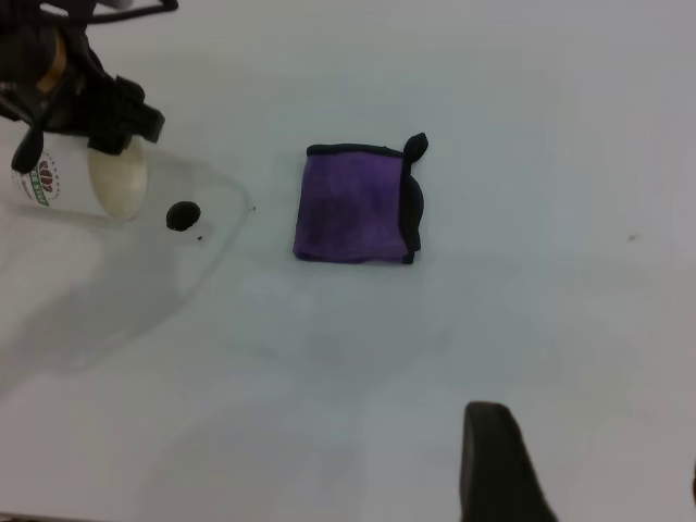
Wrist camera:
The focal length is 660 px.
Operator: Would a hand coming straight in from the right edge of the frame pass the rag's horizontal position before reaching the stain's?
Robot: yes
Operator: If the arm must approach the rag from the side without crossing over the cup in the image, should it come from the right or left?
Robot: right
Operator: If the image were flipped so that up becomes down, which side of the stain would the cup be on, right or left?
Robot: left
